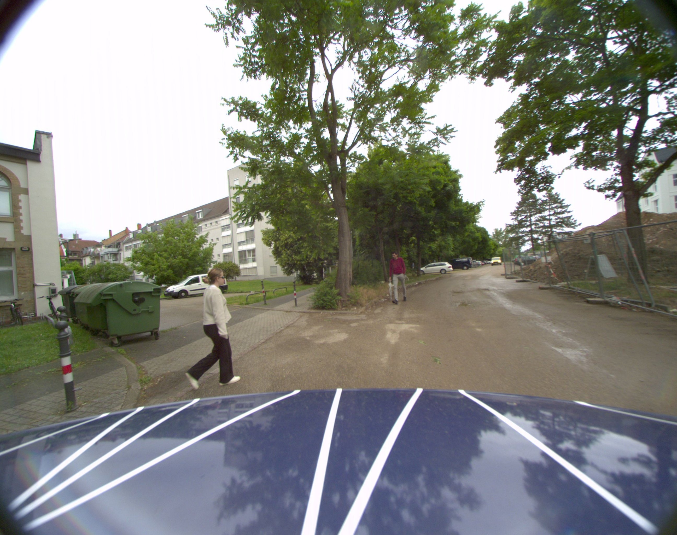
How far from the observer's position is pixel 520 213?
5773 centimetres

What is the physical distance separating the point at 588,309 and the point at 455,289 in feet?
19.5

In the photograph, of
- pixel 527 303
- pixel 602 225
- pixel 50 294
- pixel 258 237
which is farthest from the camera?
pixel 258 237

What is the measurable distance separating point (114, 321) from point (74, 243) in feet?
38.5

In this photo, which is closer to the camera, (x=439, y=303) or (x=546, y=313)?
(x=546, y=313)

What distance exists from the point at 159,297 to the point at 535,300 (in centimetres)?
1158

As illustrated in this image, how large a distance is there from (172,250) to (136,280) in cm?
5054

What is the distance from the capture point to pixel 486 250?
7206cm

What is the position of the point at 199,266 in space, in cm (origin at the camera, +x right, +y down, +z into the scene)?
(-1625, -47, 2764)

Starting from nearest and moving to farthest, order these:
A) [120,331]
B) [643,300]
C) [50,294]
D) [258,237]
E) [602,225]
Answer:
[120,331], [643,300], [50,294], [602,225], [258,237]

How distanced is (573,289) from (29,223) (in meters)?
23.0

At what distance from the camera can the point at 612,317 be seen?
5.72 meters

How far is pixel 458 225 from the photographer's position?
67.7 feet

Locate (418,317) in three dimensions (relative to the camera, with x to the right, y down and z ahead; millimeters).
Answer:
(2357, 1402, 7092)

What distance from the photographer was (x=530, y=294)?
31.6 ft

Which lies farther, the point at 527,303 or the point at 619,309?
the point at 527,303

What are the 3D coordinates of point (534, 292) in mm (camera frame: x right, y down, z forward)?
(8206, 936, 10014)

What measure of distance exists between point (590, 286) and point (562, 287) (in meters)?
1.01

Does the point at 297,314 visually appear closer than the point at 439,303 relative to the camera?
Yes

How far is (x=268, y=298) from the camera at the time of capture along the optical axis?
13.2 meters

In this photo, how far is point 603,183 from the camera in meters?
10.5

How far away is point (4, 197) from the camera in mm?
10717

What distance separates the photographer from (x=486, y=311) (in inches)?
280
